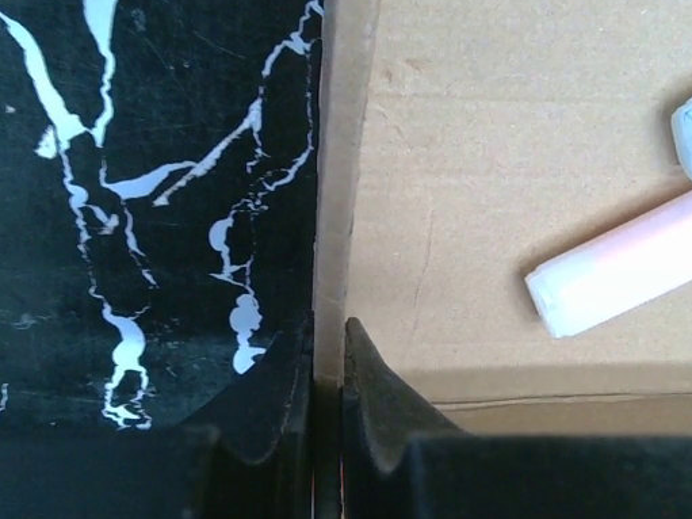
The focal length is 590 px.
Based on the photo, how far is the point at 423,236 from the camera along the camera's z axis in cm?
15.6

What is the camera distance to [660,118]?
0.482 ft

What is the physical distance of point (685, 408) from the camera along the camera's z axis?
195 millimetres

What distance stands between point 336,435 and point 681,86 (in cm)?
11.8

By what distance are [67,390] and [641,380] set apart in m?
0.18

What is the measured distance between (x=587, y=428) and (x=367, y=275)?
0.09 metres

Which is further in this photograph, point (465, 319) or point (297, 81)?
point (465, 319)

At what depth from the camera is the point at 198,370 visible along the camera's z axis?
171 millimetres

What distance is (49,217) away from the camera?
0.14 metres

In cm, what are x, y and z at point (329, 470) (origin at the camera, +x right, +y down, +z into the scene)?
(-0.3, 4.0, 11.1)

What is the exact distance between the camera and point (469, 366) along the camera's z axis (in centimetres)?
18.2

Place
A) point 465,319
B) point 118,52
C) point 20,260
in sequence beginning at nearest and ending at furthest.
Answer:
point 118,52, point 20,260, point 465,319

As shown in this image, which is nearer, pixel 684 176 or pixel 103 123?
pixel 103 123

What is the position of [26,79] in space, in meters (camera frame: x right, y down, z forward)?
(-0.070, -0.039, 0.126)

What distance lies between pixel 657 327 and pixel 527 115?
8.7 cm

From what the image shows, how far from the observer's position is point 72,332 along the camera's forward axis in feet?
0.52

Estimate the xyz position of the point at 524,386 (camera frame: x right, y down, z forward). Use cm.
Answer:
(5.8, 4.1, 18.9)

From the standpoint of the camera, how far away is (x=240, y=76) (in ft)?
0.43

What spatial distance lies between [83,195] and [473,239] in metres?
0.10

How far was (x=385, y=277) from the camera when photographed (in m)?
0.16

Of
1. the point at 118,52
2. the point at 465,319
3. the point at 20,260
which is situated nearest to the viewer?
the point at 118,52

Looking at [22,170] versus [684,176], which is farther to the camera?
[684,176]

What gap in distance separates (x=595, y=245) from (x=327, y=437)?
93 mm
